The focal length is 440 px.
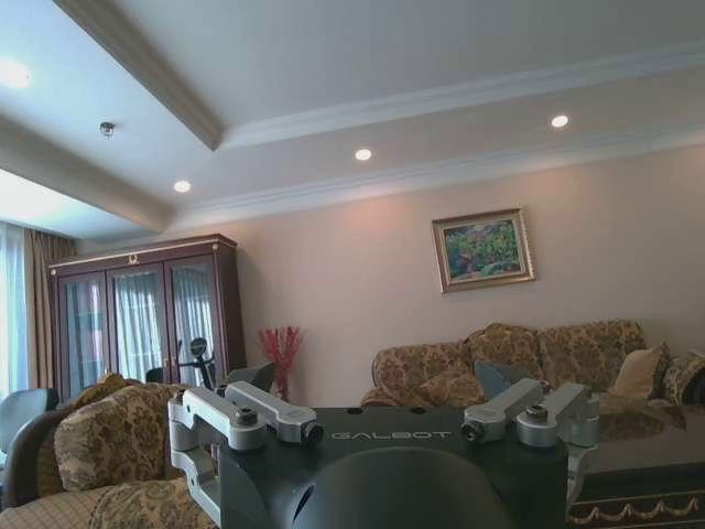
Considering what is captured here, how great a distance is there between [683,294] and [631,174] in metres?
1.108

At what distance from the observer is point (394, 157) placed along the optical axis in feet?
12.188

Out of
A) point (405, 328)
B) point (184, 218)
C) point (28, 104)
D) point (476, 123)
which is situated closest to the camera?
point (28, 104)

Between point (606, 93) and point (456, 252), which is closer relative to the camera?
point (606, 93)

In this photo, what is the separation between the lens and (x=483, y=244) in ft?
12.560

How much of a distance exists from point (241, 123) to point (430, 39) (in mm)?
1401

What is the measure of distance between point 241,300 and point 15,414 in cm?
180.3

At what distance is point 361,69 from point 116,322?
9.373 feet

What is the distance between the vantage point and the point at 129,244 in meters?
4.297

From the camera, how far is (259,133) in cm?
307.9

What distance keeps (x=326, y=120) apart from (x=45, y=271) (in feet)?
9.436

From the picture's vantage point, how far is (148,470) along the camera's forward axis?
1787 mm

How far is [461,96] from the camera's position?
2.951m

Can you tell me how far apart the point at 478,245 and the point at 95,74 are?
3017mm

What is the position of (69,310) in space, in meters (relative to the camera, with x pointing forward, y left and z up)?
(3.782, 2.508, -0.339)

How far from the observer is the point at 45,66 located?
6.793ft

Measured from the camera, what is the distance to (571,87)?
114.40 inches

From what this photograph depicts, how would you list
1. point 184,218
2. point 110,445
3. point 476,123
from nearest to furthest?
point 110,445 → point 476,123 → point 184,218

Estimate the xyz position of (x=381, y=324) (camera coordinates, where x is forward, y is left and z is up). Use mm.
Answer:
(3837, -231, -467)

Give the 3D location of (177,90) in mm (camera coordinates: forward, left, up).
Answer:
(2568, 1058, 1077)

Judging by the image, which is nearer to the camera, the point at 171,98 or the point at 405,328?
the point at 171,98

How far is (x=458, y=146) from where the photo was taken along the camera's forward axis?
365.7 centimetres

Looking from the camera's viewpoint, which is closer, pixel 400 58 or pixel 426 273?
pixel 400 58
